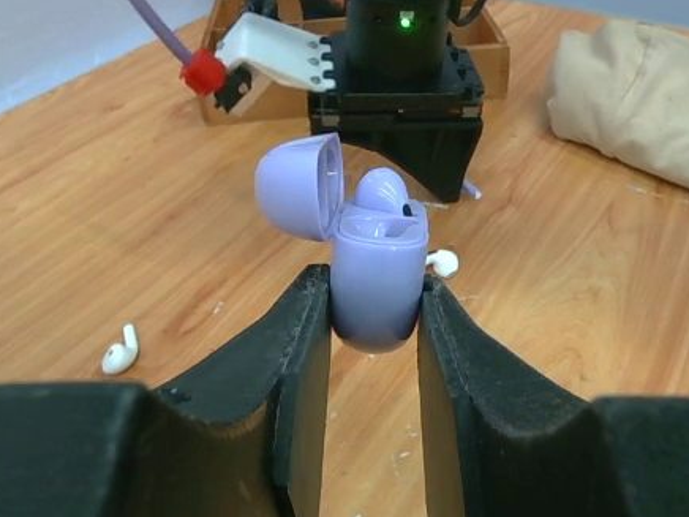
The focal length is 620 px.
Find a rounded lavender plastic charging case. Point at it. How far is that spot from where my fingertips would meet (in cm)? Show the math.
Where the fingertips would meet: at (374, 283), depth ≈ 14.9 cm
Rounded lavender plastic charging case: at (376, 231), depth ≈ 12.7 cm
Forward = object depth - fingertip depth = 12.7 - 14.9 = -2.2 cm
Right of the fingertips ≈ 0.1 cm
Down from the fingertips ≈ -1.3 cm
Total distance = sqrt(forward^2 + right^2 + down^2) = sqrt((-2.2)^2 + 0.1^2 + (-1.3)^2) = 2.6 cm
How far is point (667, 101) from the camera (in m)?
0.434
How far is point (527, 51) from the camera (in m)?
0.606
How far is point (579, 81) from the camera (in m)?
0.455
